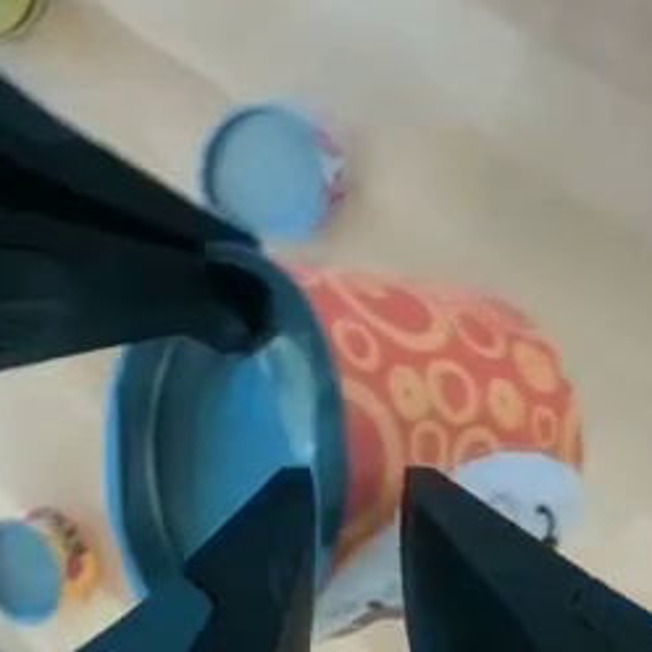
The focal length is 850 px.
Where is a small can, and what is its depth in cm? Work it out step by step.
Pixel: (38, 561)
Endpoints: (12, 521), (60, 608)
Size in pixels = √((60 - 12)² + (608 - 521)²) = 99 px
Real size ≈ 5.7 cm
Distance from the camera = focal length · real size / size in pixels = 850 · 5.7 / 99 = 48.9 cm
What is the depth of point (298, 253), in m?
0.432
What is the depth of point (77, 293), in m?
0.121
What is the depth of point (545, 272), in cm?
38.1
